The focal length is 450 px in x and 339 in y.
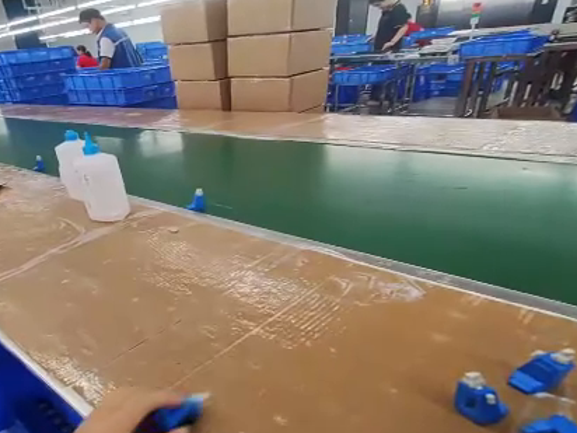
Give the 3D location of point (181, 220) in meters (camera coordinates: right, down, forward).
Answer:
(-0.181, 0.008, 0.755)

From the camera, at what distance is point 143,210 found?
2.608 feet

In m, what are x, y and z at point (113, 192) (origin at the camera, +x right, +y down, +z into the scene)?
(-0.302, -0.058, 0.740)

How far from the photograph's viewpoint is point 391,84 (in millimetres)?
4562

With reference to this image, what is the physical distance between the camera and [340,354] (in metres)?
0.454

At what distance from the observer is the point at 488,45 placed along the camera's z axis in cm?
395.0

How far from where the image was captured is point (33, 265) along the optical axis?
597mm

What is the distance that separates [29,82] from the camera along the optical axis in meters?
2.942

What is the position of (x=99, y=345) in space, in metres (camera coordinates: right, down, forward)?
(-0.199, 0.185, 0.444)

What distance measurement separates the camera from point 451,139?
1347 mm

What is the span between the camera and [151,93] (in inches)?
98.27

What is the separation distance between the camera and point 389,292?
0.561 m
